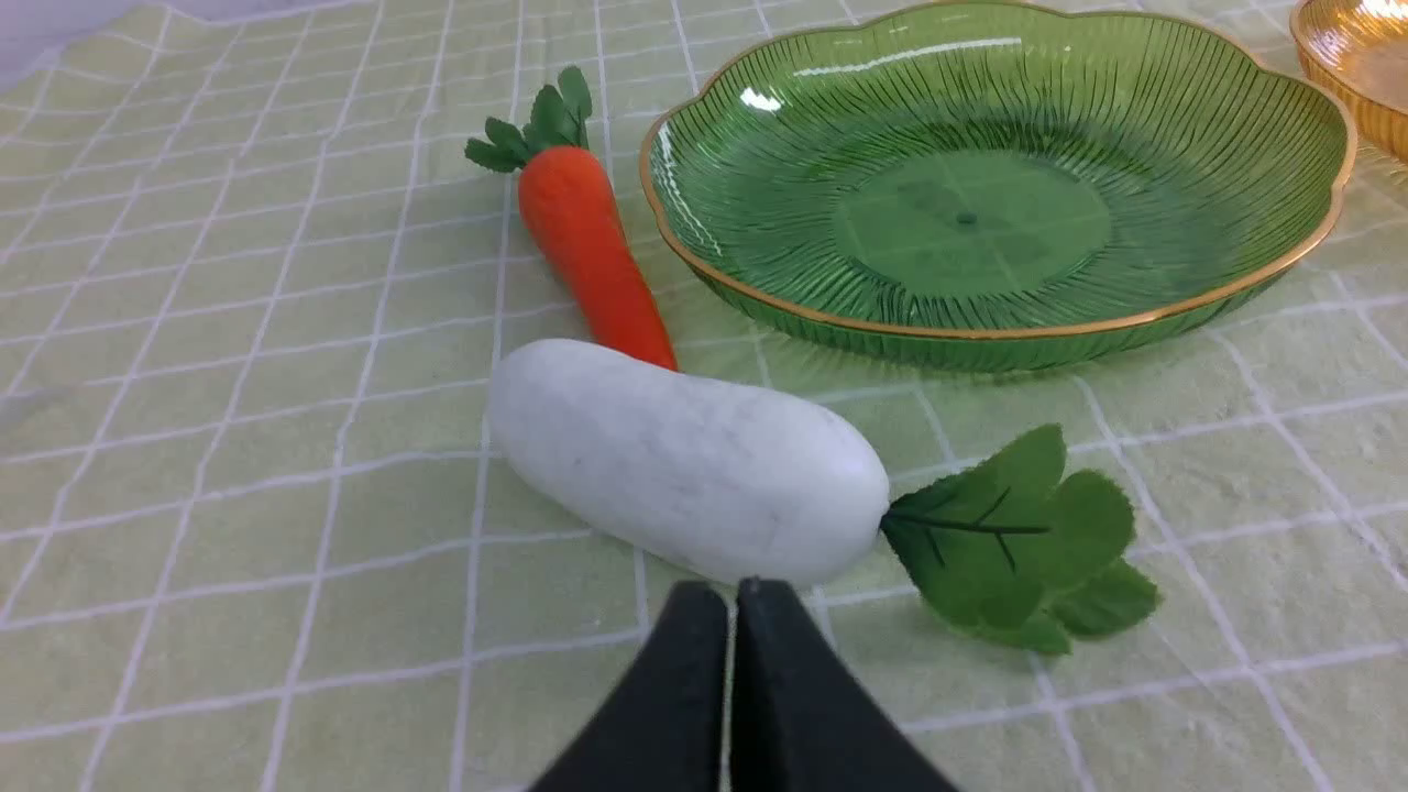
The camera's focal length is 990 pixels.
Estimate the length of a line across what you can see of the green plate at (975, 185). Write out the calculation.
True size ≈ 23.3 cm
Opposite edges: (645, 186), (1344, 186)
Size in pixels = 1344 - 645 = 699 px
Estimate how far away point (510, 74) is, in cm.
55.3
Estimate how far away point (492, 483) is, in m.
0.311
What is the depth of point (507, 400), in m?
0.272
